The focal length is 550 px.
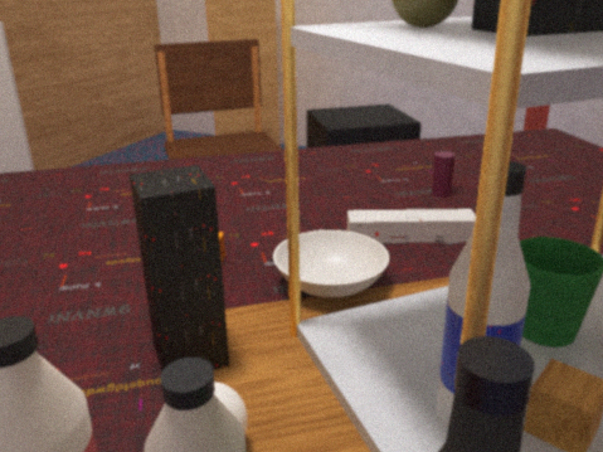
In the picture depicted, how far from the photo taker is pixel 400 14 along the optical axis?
1.475 feet

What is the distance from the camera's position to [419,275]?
29.64 inches

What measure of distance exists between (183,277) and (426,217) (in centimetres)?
43.7

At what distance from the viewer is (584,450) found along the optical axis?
0.447 m

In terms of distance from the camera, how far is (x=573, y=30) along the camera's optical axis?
0.400 meters

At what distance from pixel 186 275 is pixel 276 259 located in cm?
20.0

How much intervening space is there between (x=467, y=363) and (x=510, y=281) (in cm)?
20.2

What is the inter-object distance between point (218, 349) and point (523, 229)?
54.4cm

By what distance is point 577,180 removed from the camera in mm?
1071

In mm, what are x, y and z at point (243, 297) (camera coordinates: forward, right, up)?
(707, -74, -91)

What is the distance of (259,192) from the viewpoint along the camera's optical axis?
1.042 metres

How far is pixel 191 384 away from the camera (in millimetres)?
312

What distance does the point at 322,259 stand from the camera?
775mm

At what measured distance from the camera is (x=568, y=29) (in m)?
0.399

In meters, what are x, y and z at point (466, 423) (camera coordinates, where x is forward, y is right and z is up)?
(0.235, 0.069, -0.082)

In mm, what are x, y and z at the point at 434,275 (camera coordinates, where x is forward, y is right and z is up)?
(752, 180, -66)
